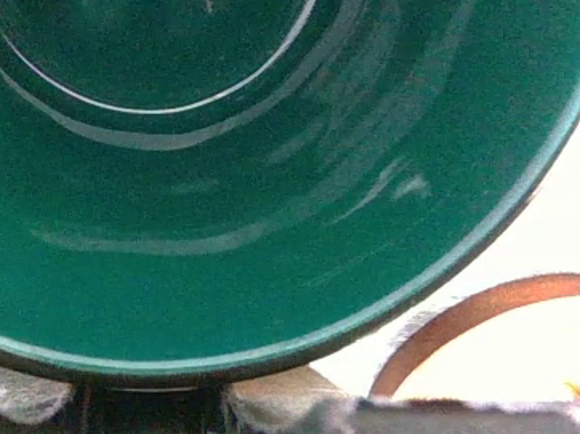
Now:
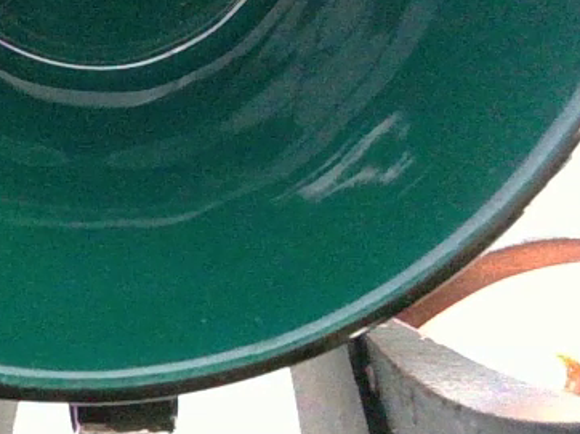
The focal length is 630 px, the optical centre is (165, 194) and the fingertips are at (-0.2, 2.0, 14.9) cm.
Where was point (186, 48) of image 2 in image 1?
[226, 95]
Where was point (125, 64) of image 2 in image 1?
[172, 109]
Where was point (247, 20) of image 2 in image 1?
[281, 71]
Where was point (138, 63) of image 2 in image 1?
[184, 107]
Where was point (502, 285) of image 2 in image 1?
[512, 315]
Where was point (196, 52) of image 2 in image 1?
[235, 98]
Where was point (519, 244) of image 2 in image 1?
[529, 277]
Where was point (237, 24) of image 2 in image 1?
[272, 75]
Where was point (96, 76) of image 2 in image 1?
[146, 119]
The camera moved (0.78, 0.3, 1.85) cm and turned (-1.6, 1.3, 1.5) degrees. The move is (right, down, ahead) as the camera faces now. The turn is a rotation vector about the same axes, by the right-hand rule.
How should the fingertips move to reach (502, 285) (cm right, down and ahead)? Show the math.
Match in image 1: (512, 315)
Lens distortion: small
Without the rotation = (512, 315) rotated by (1.6, -1.3, -1.5) degrees = (495, 287)
Parallax in x = 495 - 502 = -7 px, too small to triangulate
Depth ~ 17.2 cm
Right of the camera = (x - centre x) * depth / focal length = (502 - 165) * 17.2 / 630 = 9.2 cm
Down from the camera = (y - centre y) * depth / focal length = (285 - 194) * 17.2 / 630 = 2.5 cm
Offset = (right, down, depth) - fingertips = (9.2, 2.5, 17.2) - (-0.2, 2.0, 14.9) = (9.4, 0.5, 2.3) cm
If I closed now, would that point be between the fingertips? no
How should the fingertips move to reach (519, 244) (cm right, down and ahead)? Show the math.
Match in image 1: (529, 277)
Lens distortion: small
Without the rotation = (529, 277) rotated by (1.6, -1.3, -1.5) degrees = (511, 249)
Parallax in x = 511 - 519 = -8 px, too small to triangulate
Depth ~ 17.6 cm
Right of the camera = (x - centre x) * depth / focal length = (519 - 165) * 17.6 / 630 = 9.9 cm
Down from the camera = (y - centre y) * depth / focal length = (244 - 194) * 17.6 / 630 = 1.4 cm
Offset = (right, down, depth) - fingertips = (9.9, 1.4, 17.6) - (-0.2, 2.0, 14.9) = (10.1, -0.6, 2.7) cm
If I closed now, would that point be between the fingertips? no
